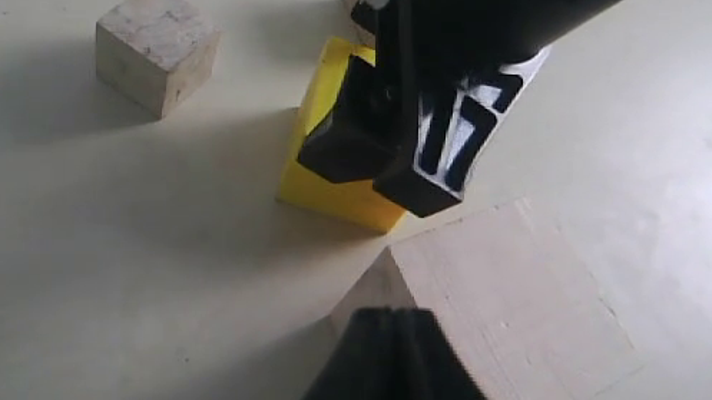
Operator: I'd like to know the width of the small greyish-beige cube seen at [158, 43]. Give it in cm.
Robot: 5.5
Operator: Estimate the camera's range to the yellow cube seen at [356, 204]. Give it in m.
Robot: 0.334
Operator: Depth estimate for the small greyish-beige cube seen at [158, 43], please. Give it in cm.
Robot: 31.7
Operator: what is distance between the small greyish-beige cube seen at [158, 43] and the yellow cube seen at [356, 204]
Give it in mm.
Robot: 115
